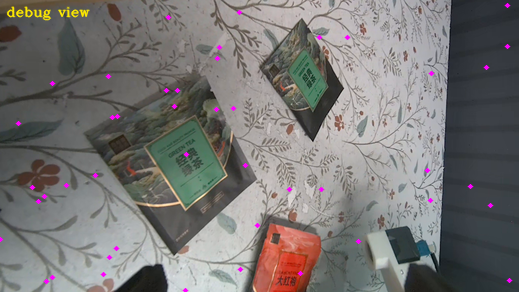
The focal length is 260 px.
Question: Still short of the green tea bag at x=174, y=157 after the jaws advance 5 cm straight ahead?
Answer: Yes

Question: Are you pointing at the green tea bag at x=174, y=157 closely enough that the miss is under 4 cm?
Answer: No

